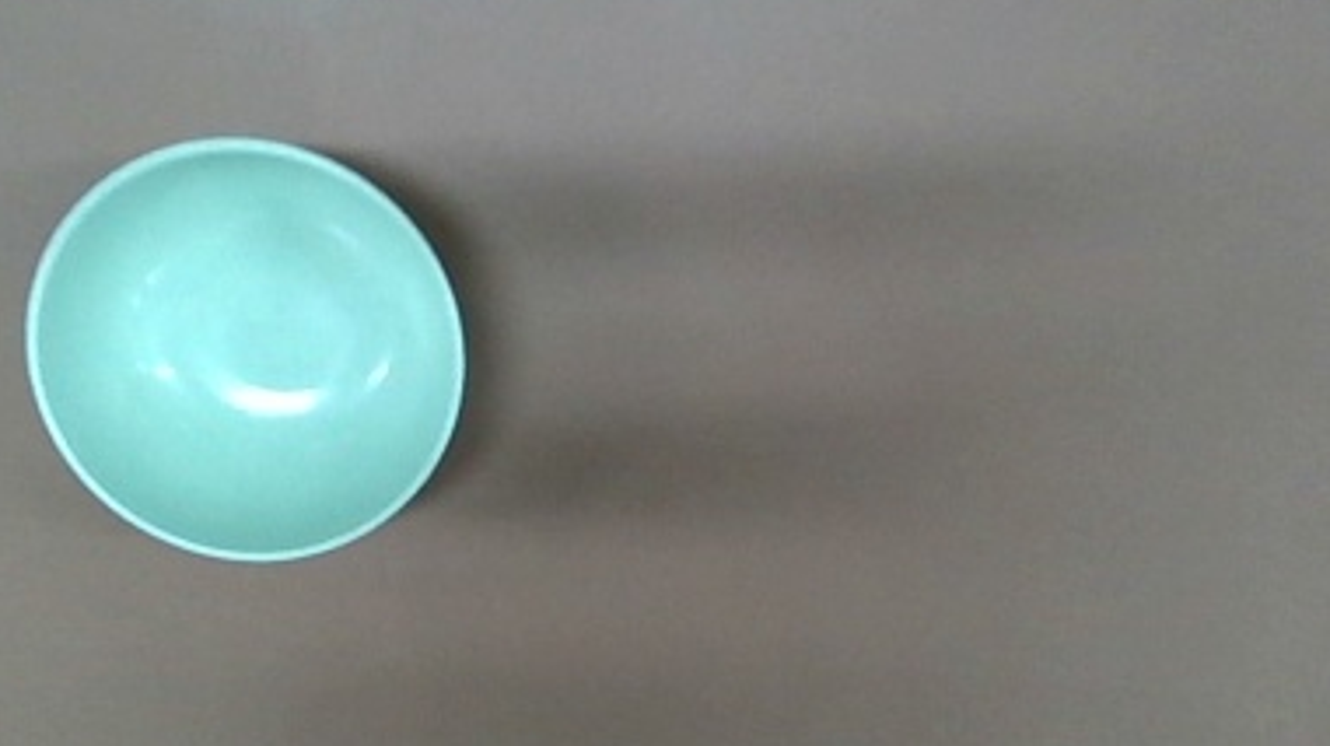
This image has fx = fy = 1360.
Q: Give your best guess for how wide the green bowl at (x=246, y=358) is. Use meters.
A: approx. 0.139 m
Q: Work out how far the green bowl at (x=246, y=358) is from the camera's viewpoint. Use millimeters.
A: approx. 472 mm
